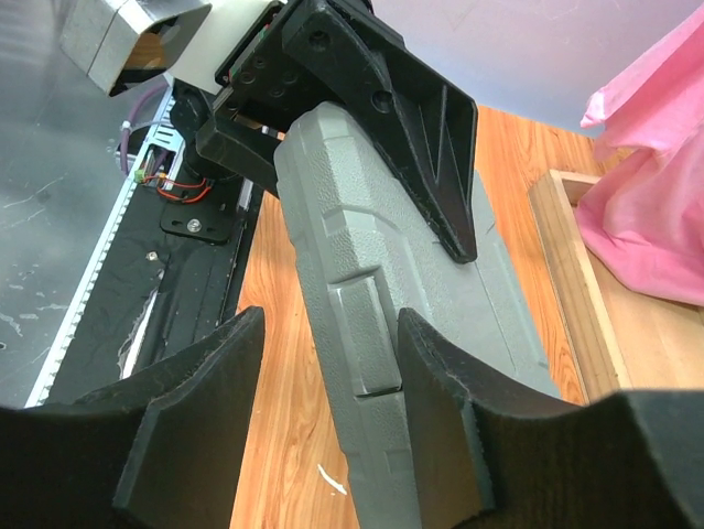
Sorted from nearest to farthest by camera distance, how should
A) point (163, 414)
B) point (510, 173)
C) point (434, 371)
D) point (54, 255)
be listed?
point (163, 414), point (434, 371), point (54, 255), point (510, 173)

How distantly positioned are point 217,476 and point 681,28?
17.96 inches

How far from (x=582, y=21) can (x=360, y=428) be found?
0.690 meters

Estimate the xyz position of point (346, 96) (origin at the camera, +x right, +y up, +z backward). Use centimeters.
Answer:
(-0.2, 6.6, -16.8)

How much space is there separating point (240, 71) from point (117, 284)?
296mm

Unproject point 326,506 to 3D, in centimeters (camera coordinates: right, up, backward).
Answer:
(-2.1, -20.2, -35.6)

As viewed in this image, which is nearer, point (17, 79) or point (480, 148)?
point (17, 79)

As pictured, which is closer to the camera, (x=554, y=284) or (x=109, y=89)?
(x=109, y=89)

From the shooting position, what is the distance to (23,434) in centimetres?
4.4

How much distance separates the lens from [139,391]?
7.5cm

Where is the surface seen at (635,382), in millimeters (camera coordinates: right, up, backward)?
(328, -137, -494)

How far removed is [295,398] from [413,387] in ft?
0.982

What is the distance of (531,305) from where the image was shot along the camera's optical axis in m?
0.515

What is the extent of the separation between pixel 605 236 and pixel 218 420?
602mm

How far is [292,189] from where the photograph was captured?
0.600ft

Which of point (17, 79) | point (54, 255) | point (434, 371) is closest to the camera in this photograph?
point (434, 371)

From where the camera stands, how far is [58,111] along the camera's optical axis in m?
0.465

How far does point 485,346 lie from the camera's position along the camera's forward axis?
0.183 m

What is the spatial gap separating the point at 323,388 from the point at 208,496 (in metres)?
0.318

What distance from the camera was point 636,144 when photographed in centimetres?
39.6

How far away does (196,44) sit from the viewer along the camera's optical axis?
17.4 centimetres

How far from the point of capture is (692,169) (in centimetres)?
43.8

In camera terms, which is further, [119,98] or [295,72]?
[119,98]
